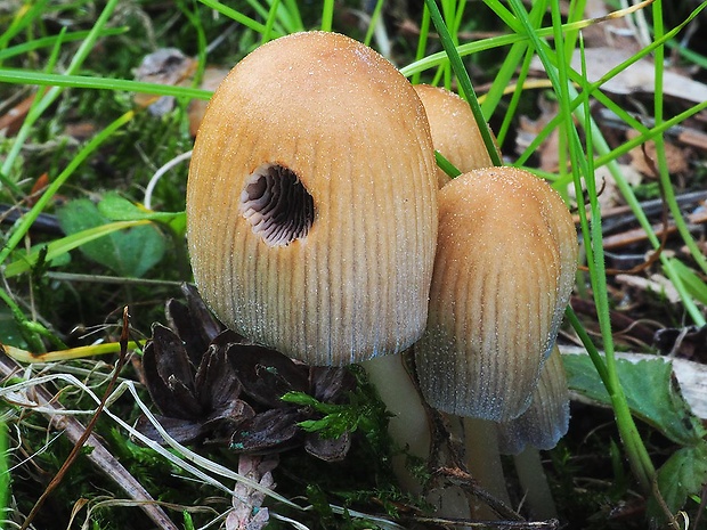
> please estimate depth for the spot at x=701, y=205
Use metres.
0.223 metres
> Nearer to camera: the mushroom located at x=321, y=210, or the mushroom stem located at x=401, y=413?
the mushroom
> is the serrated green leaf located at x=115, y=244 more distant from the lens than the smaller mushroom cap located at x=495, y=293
yes
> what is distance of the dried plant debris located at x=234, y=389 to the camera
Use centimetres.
15.9 centimetres
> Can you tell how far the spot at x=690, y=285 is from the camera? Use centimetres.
18.9 centimetres
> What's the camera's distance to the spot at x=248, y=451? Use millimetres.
154 millimetres
